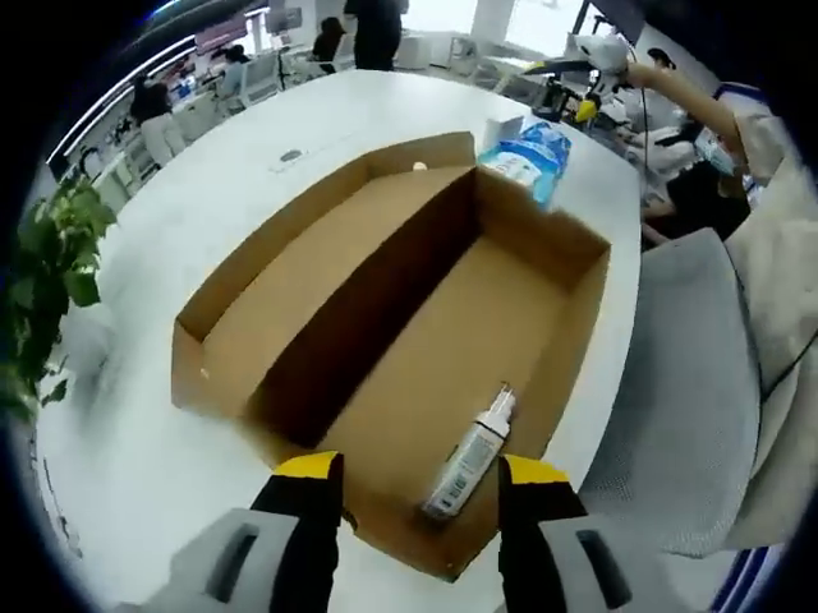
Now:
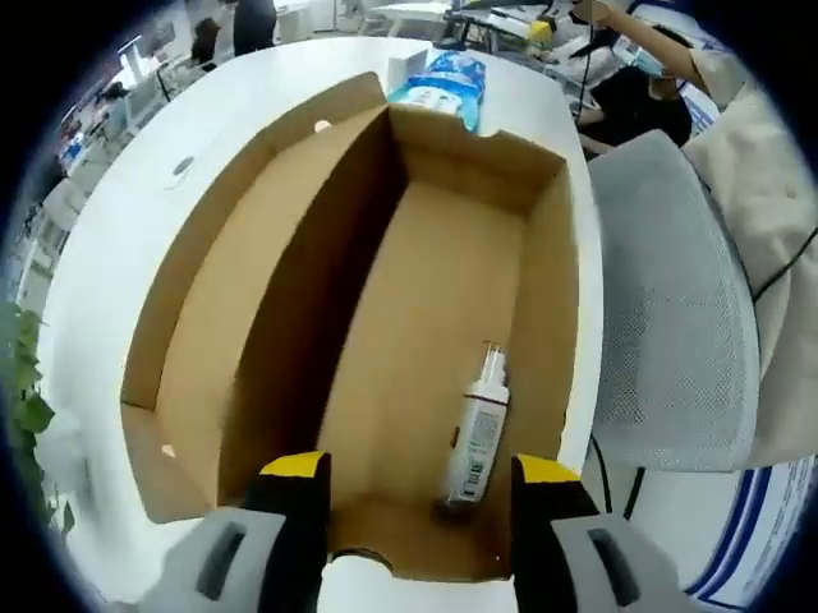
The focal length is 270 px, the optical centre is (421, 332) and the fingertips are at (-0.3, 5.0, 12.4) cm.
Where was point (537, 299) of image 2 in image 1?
[555, 358]
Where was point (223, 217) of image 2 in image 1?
[314, 217]
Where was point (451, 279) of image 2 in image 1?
[490, 326]
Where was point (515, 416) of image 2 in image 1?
[508, 449]
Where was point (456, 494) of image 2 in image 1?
[435, 501]
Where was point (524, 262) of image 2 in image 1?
[557, 329]
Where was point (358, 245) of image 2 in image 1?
[421, 277]
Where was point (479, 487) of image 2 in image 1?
[458, 501]
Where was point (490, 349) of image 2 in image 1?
[504, 389]
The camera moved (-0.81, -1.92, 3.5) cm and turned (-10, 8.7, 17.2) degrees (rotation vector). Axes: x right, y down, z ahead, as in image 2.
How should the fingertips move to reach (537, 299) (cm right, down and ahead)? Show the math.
Match in image 1: (555, 358)
Lens distortion: too large to triangulate
Depth ≈ 17.9 cm
Right of the camera ≈ 8.3 cm
Down from the camera ≈ -2.4 cm
From the fingertips = (right, down, depth) − fingertips = (8.3, -2.4, 17.9) − (-0.3, 5.0, 12.4) = (8.6, -7.4, 5.5) cm
Is that point where the fingertips would close? no
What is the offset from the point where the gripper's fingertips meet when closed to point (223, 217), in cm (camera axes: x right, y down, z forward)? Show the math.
Match in image 1: (314, 217)
Lens distortion: too large to triangulate
Depth ≈ 18.8 cm
Right of the camera ≈ -19.0 cm
Down from the camera ≈ -11.0 cm
From the fingertips = (right, down, depth) − fingertips = (-19.0, -11.0, 18.8) − (-0.3, 5.0, 12.4) = (-18.7, -16.0, 6.4) cm
Is that point where the fingertips would close? no
